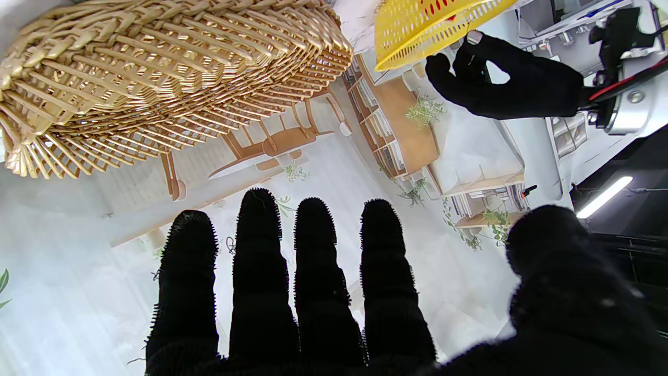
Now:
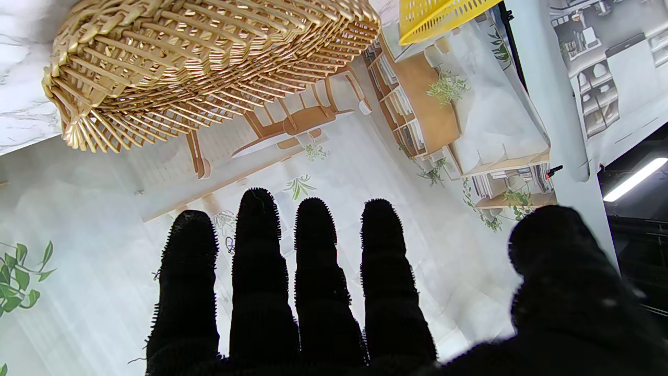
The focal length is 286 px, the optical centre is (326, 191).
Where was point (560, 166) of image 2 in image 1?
[535, 185]
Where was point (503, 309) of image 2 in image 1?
[486, 328]
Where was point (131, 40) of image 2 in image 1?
[83, 65]
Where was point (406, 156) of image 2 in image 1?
[387, 177]
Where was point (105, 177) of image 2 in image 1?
[71, 200]
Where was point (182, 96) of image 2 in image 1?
[151, 119]
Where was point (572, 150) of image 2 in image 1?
[545, 170]
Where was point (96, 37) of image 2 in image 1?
[43, 61]
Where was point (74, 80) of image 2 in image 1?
[19, 106]
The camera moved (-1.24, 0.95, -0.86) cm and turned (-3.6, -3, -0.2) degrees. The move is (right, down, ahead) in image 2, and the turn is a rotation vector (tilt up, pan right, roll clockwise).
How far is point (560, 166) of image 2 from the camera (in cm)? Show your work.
Same point in image 1: (535, 185)
Lens distortion: small
Without the rotation = (535, 185) rotated by (3.6, 3, 0.2) degrees = (560, 167)
Disparity in y = 167 - 166 = 1 px, too small to triangulate
Depth ≈ 143.1 cm
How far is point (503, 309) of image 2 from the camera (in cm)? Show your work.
Same point in image 1: (486, 328)
Lens distortion: small
Without the rotation = (486, 328) rotated by (3.6, 3, 0.2) degrees = (501, 311)
Disparity in x = 501 - 503 = -2 px, too small to triangulate
Depth ≈ 102.2 cm
